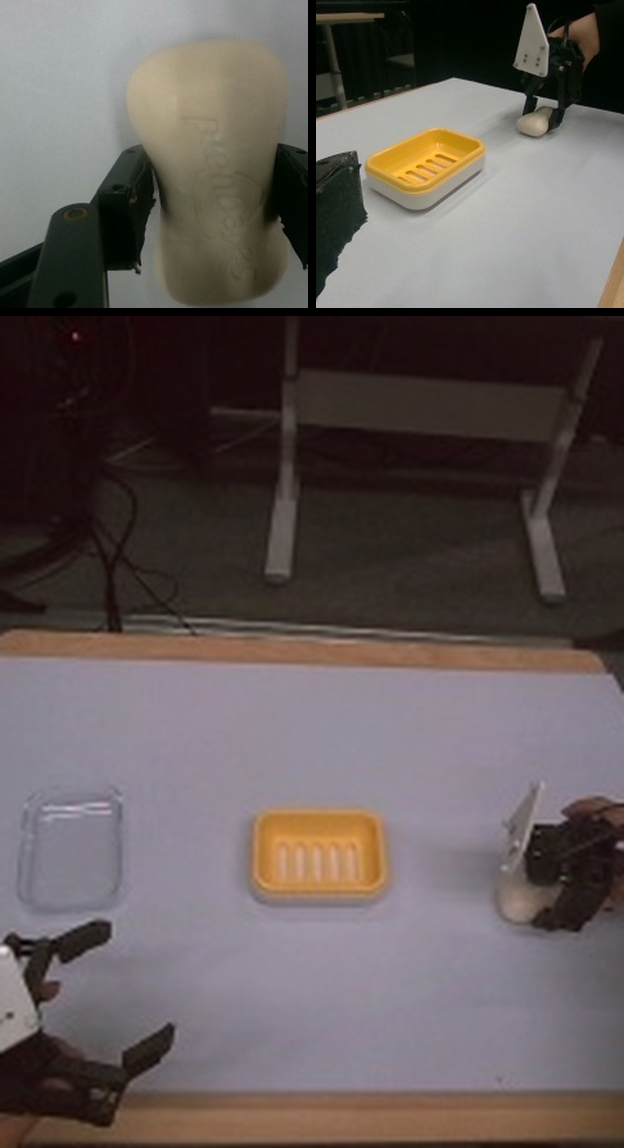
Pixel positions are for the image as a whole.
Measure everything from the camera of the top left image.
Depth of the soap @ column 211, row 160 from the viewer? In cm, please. Close to 7.1cm.
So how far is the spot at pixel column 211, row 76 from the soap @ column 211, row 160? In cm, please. I'd say 2.1cm.
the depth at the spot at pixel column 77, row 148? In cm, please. Its depth is about 11.4cm.
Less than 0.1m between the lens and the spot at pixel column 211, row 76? Yes.
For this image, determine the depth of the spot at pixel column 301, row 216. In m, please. I'd estimate 0.073m.
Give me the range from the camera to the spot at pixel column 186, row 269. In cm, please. I'd estimate 8.3cm.
